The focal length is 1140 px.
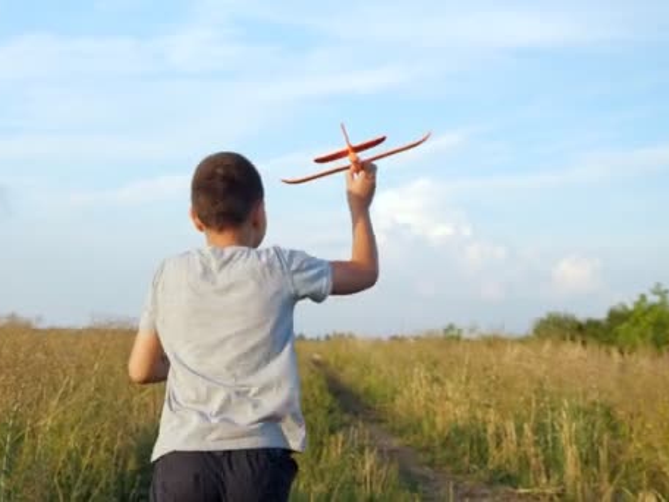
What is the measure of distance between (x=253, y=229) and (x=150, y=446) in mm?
6060

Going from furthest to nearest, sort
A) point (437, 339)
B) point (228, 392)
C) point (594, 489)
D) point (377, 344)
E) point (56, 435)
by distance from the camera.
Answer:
point (377, 344), point (437, 339), point (594, 489), point (56, 435), point (228, 392)

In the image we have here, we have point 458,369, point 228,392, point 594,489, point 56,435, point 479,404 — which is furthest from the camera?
point 458,369

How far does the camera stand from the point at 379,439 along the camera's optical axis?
16.3 metres

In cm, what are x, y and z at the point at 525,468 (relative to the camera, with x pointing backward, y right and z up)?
(-1210, 202, -230)

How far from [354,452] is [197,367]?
26.9 feet

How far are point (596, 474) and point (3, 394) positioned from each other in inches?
236

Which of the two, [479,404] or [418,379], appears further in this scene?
[418,379]

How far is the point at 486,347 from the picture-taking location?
23.6 m

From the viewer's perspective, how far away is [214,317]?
330cm

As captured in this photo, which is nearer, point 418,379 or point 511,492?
point 511,492

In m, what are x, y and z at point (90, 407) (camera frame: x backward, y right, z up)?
(-8.60, -1.85, -1.18)

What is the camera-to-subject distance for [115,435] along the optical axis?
866cm

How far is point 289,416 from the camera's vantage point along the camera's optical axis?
128 inches

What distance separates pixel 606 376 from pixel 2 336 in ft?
22.8

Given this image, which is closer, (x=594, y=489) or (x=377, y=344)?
(x=594, y=489)

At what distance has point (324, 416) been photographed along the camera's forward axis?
16.1m

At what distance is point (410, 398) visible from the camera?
19.0m

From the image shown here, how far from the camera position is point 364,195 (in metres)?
3.53

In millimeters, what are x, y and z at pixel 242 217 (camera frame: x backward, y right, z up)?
(-3361, -270, 97)

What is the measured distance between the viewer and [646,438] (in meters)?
10.4

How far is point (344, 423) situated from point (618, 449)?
6756 mm

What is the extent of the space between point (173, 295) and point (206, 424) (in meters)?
0.42
